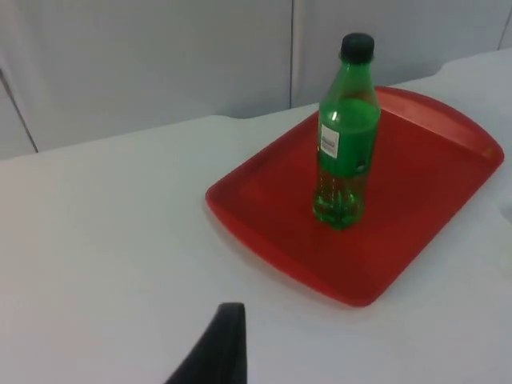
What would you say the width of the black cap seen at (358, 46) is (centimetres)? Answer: 2.8 cm
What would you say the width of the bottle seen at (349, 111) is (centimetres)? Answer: 5.7 cm
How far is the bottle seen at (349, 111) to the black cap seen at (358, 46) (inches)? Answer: 2.5 in
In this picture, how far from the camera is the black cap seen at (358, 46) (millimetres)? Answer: 437 mm
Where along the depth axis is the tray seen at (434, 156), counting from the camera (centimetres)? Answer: 69.0 cm
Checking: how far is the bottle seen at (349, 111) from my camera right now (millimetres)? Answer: 477 mm
